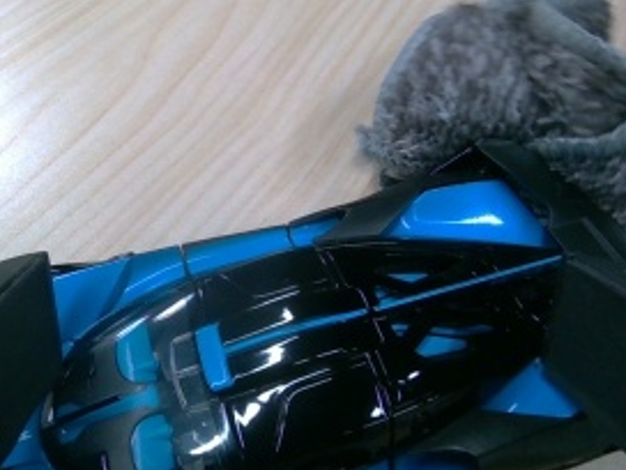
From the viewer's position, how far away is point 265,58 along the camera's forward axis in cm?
18.6

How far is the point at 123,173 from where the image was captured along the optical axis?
0.14 metres

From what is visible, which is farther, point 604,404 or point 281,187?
point 281,187

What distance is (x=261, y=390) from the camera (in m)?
0.08

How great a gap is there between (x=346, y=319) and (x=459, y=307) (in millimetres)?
23

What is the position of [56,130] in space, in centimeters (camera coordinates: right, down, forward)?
(-8.2, -3.4, 15.1)

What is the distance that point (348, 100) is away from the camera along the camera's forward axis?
17.8cm

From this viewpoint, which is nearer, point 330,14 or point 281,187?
point 281,187

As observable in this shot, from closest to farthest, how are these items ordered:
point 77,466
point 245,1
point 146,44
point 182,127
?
1. point 77,466
2. point 182,127
3. point 146,44
4. point 245,1

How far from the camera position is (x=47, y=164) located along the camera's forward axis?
0.14 m

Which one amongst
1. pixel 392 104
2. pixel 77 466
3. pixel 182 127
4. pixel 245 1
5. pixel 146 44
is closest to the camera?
pixel 77 466

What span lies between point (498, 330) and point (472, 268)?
13 mm

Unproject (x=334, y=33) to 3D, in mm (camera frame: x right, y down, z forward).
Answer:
(8, -80, 201)

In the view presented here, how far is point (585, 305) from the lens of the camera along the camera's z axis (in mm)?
78

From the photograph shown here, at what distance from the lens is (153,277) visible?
0.324 feet

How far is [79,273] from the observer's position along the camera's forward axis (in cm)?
9.5

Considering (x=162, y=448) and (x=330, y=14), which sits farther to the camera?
(x=330, y=14)

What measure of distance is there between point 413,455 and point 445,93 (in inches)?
3.37

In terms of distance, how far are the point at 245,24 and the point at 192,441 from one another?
0.17 m

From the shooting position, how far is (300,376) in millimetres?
85

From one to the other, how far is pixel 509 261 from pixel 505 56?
5.3cm

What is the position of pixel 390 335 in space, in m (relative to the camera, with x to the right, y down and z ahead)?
(0.013, 0.018, 0.091)

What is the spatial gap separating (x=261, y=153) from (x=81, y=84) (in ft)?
0.23
